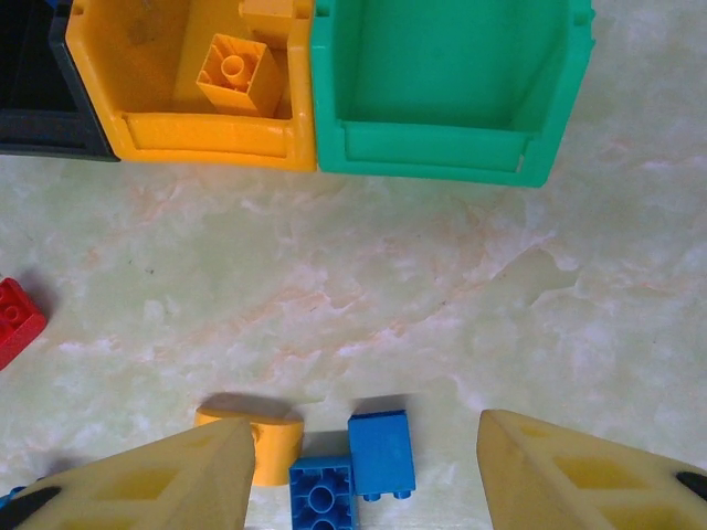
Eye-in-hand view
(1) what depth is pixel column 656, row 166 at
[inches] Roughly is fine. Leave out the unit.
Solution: 10
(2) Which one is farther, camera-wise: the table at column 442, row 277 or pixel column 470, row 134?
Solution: table at column 442, row 277
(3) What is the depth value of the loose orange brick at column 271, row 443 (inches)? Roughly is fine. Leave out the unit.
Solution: 9
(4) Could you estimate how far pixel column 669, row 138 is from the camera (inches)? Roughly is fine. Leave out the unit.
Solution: 10
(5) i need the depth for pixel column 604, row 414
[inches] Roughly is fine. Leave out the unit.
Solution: 9
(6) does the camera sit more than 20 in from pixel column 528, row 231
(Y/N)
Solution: N.
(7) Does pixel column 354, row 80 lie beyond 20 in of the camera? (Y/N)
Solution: N.
